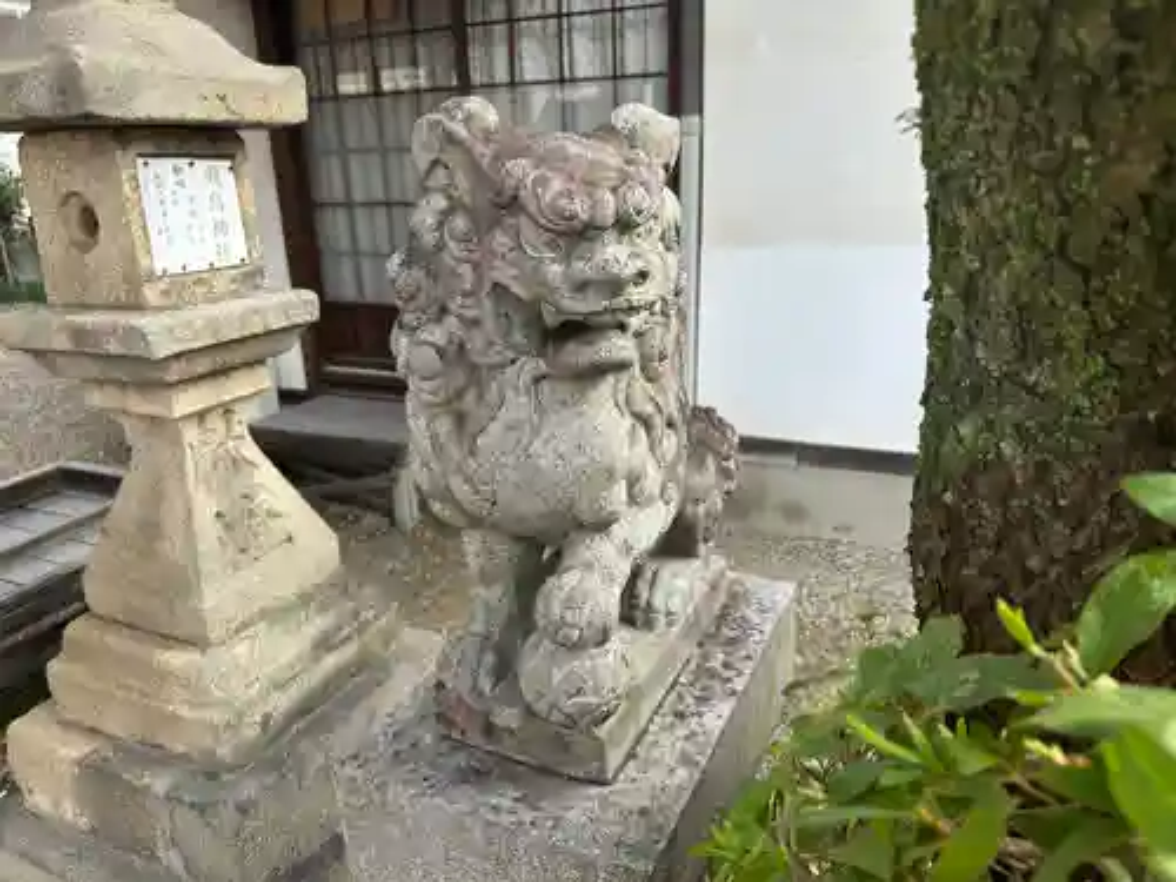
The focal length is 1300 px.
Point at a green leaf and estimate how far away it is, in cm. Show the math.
Location: (880, 742)
Opposite edges: (845, 718), (920, 763)
Span in pixels = sqrt((920 - 845)^2 + (763 - 718)^2) = 87 px
Actual span ≈ 6.0 cm
Depth = focal length * actual span / span in pixels = 1300 * 6.0 / 87 = 89.7 cm
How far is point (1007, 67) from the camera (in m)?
1.012
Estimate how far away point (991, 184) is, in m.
1.043
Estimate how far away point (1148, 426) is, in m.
1.018
